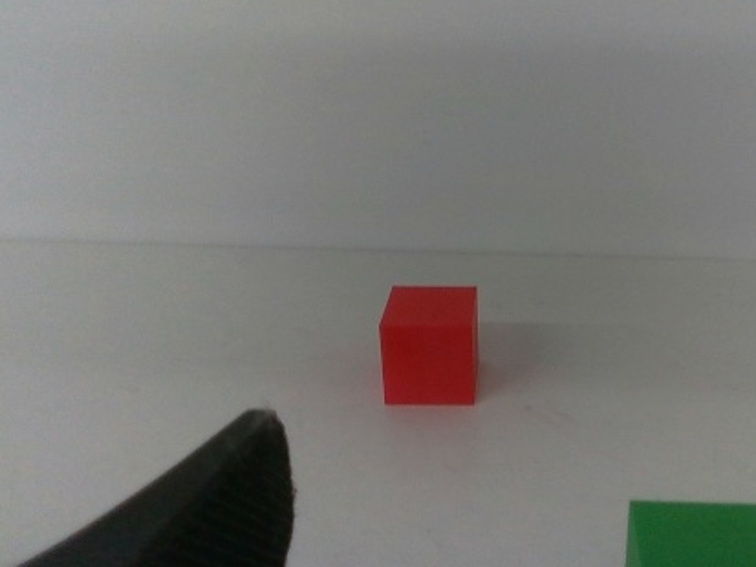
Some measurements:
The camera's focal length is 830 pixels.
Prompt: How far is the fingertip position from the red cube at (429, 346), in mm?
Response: 321mm

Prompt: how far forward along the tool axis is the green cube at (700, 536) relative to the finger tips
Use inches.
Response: 5.2in

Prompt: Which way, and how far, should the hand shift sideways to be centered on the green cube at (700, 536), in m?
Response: right 0.063m

